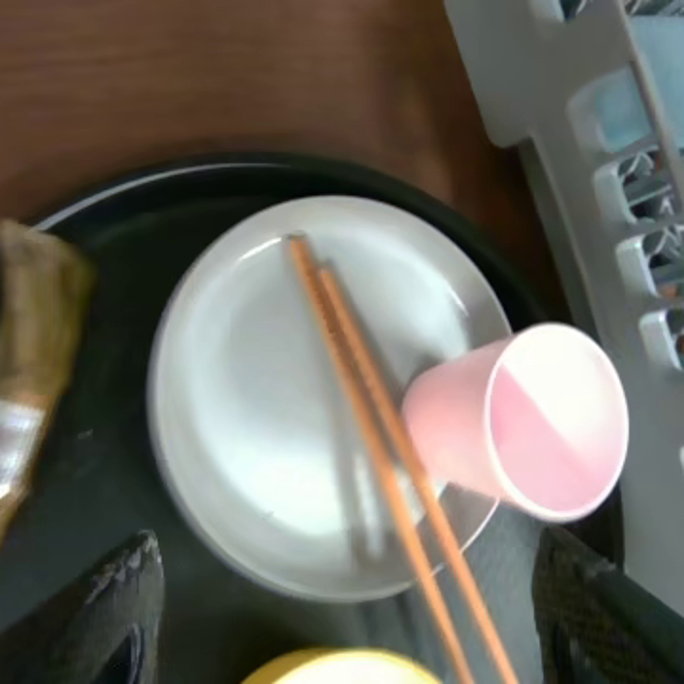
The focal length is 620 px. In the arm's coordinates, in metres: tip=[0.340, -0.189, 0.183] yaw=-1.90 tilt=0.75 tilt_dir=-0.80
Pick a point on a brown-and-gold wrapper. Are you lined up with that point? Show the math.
Brown-and-gold wrapper: at (44, 274)
Going straight down, the gripper lands at: (184, 500)
Gap right in the picture ≈ -0.060 m
Gap up in the picture ≈ 0.086 m
Picture right, in the arm's axes = (cos(yaw), sin(yaw)) = (cos(-1.90), sin(-1.90)) = (-0.323, -0.946)
Picture up, in the arm's axes = (-sin(yaw), cos(yaw)) = (0.946, -0.323)
Move = gap right × picture right + gap up × picture up = -0.060 × (-0.323, -0.946) + 0.086 × (0.946, -0.323) = (0.101, 0.029) m
New position = tip + move = (0.340, -0.189) + (0.101, 0.029) = (0.441, -0.160) m
Length of the move = √(0.101² + 0.029²) = 0.105 m
Lined up (within 0.02 m)? 0.105 ≥ 0.02, so no
